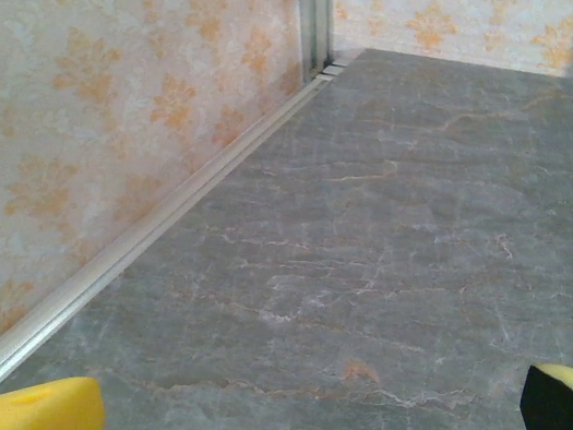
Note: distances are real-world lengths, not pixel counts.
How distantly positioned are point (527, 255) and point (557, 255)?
0.063ft

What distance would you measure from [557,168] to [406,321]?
208 millimetres

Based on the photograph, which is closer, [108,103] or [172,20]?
[108,103]

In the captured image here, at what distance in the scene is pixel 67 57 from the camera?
1.011 ft

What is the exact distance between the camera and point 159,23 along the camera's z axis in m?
0.368

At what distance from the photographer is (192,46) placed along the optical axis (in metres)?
0.409

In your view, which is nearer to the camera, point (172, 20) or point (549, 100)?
point (172, 20)

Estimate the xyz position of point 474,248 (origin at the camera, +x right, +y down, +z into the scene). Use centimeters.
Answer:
(12.7, 2.3, 28.4)

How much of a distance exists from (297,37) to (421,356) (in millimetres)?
460

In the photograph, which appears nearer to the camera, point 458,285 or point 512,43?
point 458,285

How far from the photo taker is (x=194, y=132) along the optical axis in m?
0.444

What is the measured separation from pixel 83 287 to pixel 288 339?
15.5 centimetres

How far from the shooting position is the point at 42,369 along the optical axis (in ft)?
0.792

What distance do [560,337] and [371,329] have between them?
0.343ft

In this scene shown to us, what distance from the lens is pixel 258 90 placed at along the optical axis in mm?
521

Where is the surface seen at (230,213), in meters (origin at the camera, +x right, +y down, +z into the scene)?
(-0.042, -0.001, 0.332)

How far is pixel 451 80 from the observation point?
48.0cm

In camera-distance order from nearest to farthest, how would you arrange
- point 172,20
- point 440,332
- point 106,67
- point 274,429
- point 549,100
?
point 274,429, point 440,332, point 106,67, point 172,20, point 549,100

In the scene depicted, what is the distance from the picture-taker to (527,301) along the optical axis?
0.813 feet

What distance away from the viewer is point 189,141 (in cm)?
44.1

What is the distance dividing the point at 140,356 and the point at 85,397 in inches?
6.43

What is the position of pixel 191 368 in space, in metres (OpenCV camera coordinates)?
(-0.052, 0.084, 0.234)

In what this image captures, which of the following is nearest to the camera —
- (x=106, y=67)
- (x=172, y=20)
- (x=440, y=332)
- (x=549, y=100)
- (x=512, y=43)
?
(x=440, y=332)
